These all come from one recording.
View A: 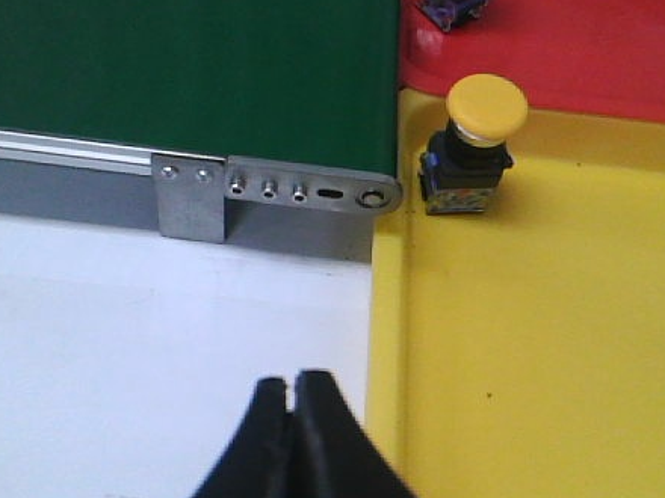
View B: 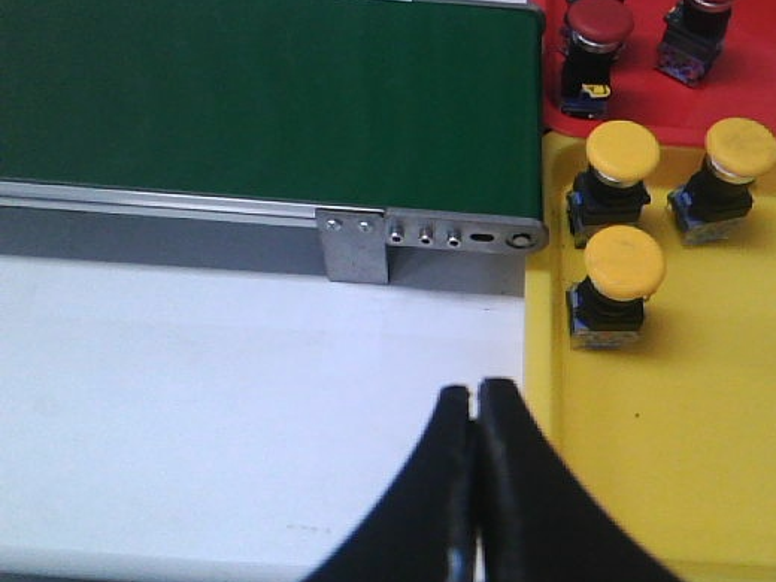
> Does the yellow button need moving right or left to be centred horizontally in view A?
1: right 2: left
2
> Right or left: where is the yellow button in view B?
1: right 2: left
1
